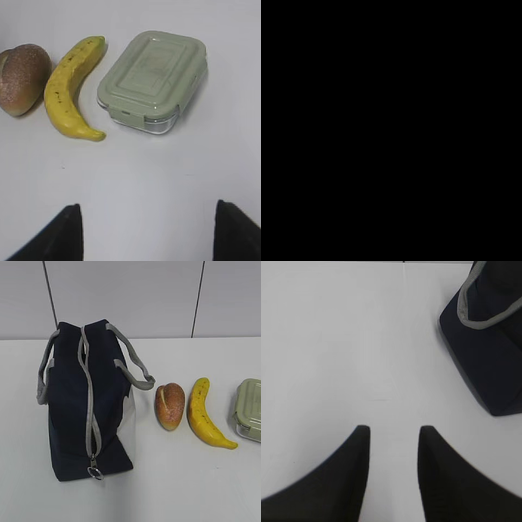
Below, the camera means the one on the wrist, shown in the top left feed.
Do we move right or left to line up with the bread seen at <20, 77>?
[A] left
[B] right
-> [A] left
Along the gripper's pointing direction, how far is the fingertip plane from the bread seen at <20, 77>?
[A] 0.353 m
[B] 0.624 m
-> [A] 0.353 m
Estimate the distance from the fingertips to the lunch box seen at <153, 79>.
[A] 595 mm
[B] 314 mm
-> [B] 314 mm
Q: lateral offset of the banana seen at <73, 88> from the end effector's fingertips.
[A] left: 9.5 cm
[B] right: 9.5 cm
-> [A] left: 9.5 cm
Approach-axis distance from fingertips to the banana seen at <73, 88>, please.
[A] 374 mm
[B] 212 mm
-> [A] 374 mm
